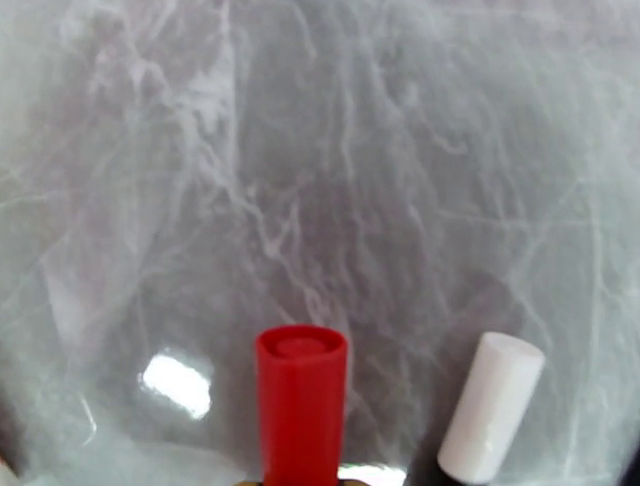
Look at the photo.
### Q: distance between the red-capped pen at x=302, y=446 and the worktop at x=315, y=162?
A: 4 inches B: 2 inches
B

### Q: distance between the white-ended pen at x=488, y=404 and the point at x=396, y=79?
A: 5 inches B: 3 inches
B

### Q: distance between the point at x=265, y=308 and the red cap at x=302, y=382?
A: 2 inches B: 1 inch
B

### Q: distance between the point at x=622, y=188 and the point at x=124, y=360?
A: 5 inches B: 9 inches
A

### Q: distance between the point at x=604, y=395 and the point at x=45, y=472?
A: 6 inches B: 13 inches
A

### What's the depth of the red-capped pen at x=302, y=446 in this frame?
A: 2 inches B: 3 inches
B

